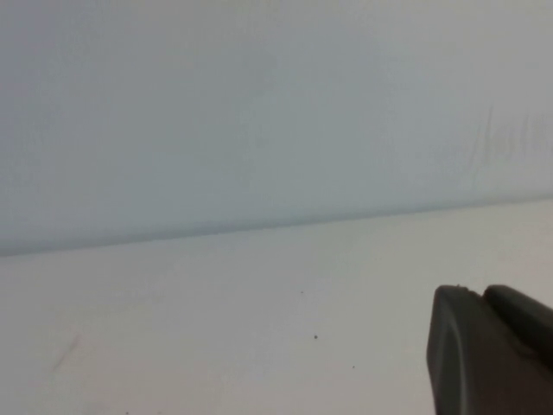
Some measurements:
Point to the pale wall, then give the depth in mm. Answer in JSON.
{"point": [259, 112], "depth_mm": 722}
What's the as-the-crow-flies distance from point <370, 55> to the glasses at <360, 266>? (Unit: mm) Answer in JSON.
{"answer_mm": null}
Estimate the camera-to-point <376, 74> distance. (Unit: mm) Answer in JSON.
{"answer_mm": 700}
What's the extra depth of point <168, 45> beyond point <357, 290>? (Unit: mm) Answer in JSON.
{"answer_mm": 92}
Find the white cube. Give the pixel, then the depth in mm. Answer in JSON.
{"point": null, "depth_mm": null}
